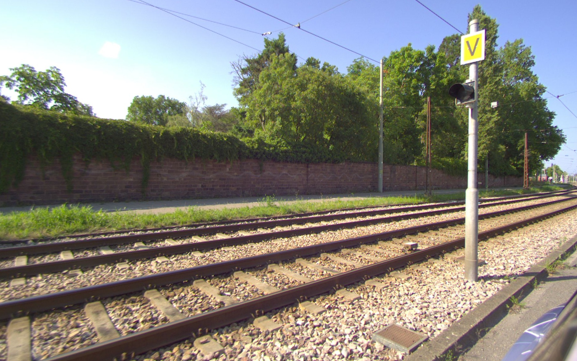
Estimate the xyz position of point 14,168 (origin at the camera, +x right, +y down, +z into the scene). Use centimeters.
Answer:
(-936, -39, 1055)

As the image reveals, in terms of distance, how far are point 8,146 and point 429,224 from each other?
45.2 feet

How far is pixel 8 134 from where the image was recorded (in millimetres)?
10307

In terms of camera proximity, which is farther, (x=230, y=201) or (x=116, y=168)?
(x=230, y=201)

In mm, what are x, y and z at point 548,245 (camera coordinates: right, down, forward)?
(5870, 1399, 7112)

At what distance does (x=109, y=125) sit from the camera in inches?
492

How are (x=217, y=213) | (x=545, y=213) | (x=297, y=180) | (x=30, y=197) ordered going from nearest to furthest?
1. (x=217, y=213)
2. (x=30, y=197)
3. (x=545, y=213)
4. (x=297, y=180)

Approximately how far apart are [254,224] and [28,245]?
5032 mm

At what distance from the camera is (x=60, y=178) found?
1159 centimetres

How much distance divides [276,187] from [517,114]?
2576 inches

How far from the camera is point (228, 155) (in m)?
15.9

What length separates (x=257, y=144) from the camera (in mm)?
17049

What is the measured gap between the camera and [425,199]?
1868 cm

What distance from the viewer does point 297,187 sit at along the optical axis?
19.7 m

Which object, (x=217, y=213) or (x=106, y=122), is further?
(x=106, y=122)

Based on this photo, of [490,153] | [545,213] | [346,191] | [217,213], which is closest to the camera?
[217,213]

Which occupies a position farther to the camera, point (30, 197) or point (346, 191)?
point (346, 191)

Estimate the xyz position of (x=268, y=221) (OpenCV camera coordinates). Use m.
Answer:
(-0.68, 1.32, 10.55)

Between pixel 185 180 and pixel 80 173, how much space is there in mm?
4239

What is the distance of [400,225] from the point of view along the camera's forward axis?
980 centimetres

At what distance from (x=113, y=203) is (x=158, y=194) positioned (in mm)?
1862

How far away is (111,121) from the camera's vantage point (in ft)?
41.6

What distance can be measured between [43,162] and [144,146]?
137 inches
